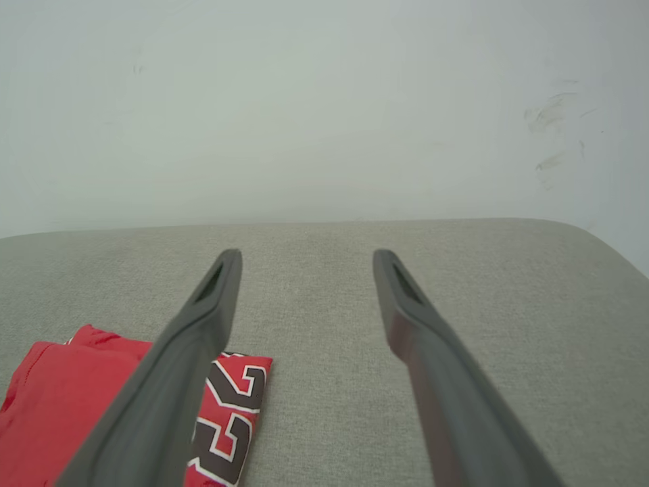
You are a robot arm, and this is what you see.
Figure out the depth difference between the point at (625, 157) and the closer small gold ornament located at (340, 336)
Not in the image
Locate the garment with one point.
(61, 404)
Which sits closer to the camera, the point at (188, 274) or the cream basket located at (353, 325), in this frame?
No cream basket in this image
